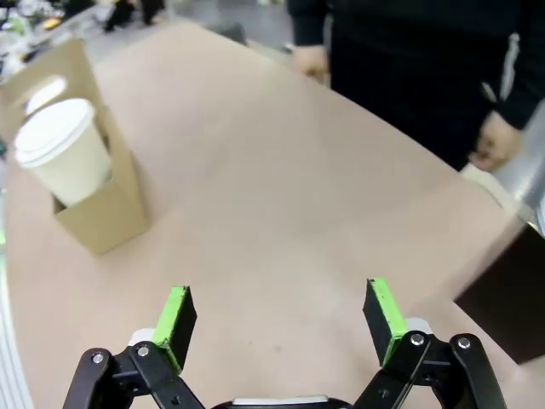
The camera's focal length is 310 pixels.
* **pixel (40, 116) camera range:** 9.6 inches.
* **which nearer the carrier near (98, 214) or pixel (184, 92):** The carrier near (98, 214).
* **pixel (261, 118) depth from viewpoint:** 17.9 inches.
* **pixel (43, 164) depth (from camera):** 8.8 inches.
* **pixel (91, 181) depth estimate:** 11.1 inches.
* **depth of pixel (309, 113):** 17.6 inches.
